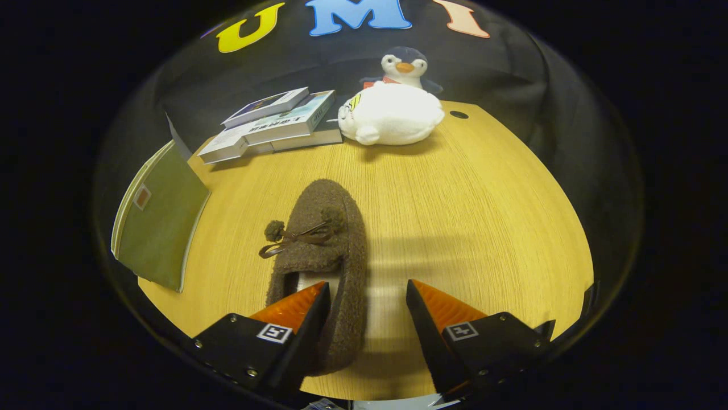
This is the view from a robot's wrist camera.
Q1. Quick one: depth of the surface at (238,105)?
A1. 0.508 metres

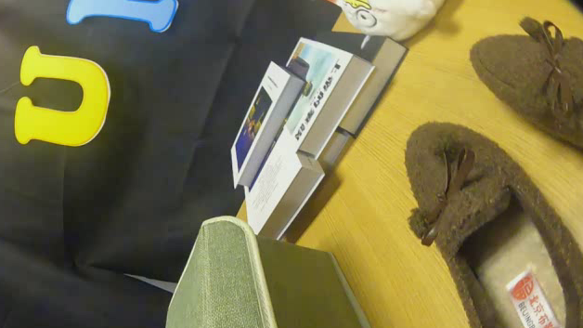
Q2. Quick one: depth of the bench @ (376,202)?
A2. 0.345 metres

